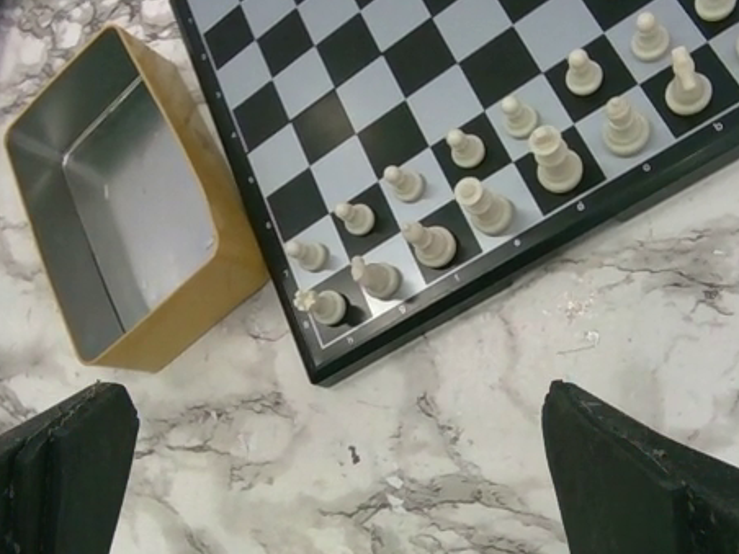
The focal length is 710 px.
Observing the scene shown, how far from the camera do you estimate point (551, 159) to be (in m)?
0.29

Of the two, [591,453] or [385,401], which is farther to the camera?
[385,401]

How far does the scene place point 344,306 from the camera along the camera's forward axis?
358 millimetres

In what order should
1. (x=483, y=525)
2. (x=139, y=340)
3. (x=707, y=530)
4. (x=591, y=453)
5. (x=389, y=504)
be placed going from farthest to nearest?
(x=139, y=340) > (x=389, y=504) > (x=483, y=525) > (x=591, y=453) > (x=707, y=530)

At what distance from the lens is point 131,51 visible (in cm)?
42.7

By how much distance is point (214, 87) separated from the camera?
0.43m

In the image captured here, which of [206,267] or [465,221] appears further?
[206,267]

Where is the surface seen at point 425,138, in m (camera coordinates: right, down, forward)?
(0.028, -0.069, 0.360)

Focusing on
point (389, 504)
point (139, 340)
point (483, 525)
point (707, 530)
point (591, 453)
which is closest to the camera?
point (707, 530)

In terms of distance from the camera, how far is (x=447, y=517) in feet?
1.08

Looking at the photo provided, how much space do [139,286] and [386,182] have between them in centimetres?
18.3

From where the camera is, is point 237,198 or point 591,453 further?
point 237,198

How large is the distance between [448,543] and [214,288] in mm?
178

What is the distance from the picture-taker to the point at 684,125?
304mm

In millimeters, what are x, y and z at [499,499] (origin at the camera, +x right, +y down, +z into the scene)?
(59, 102, 321)

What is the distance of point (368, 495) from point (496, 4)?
0.25m

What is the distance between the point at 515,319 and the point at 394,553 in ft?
0.42

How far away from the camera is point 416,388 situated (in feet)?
1.15

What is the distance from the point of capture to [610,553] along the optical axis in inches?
4.33

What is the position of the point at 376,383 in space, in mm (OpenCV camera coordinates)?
(4, 55, 362)

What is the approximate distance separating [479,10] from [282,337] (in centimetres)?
20.0

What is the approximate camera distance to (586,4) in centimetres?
33.5

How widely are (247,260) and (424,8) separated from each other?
16.1cm
